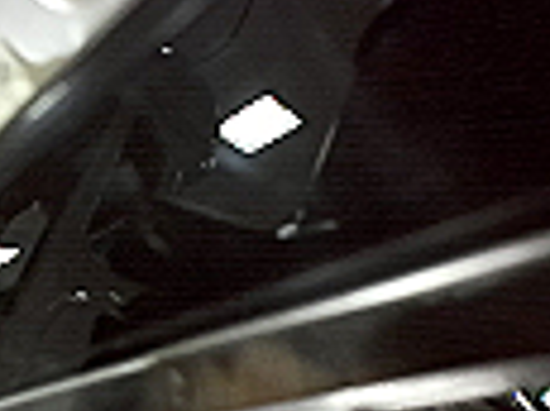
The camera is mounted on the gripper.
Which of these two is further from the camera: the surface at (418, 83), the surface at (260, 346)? the surface at (260, 346)
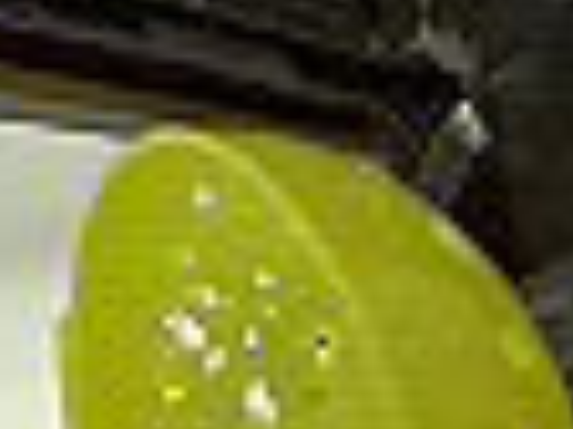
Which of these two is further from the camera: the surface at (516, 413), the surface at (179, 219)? the surface at (179, 219)
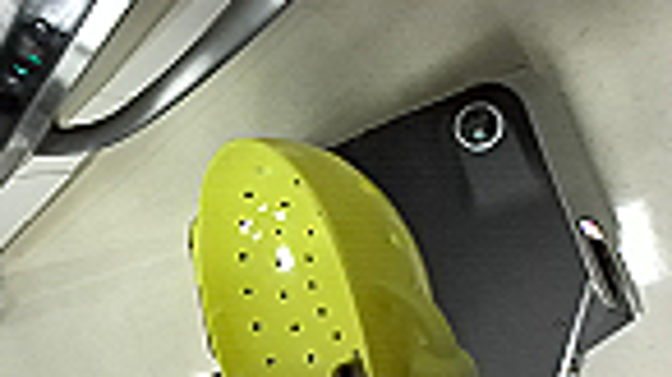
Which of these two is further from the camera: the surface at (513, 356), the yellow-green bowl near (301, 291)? the surface at (513, 356)
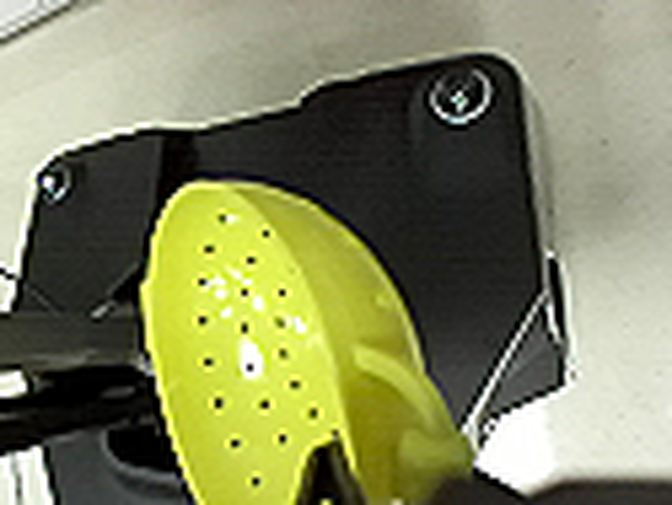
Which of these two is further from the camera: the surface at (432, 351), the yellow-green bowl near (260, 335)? the surface at (432, 351)
